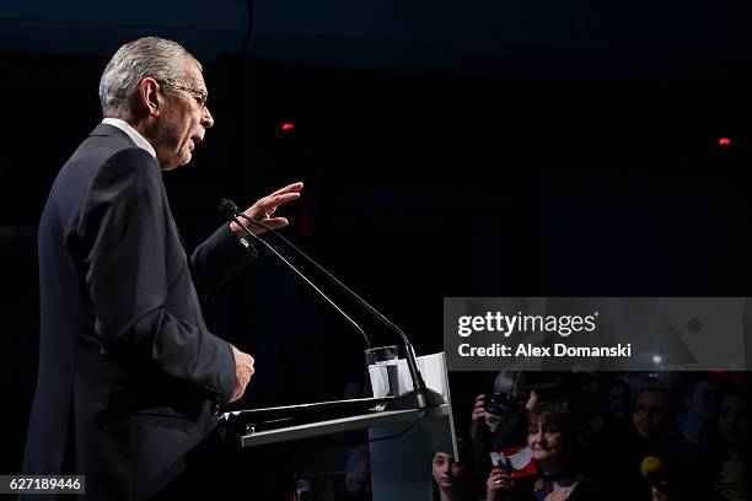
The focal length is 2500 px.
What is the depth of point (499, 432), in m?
7.501
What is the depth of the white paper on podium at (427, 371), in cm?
469.7
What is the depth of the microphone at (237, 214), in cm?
489.2
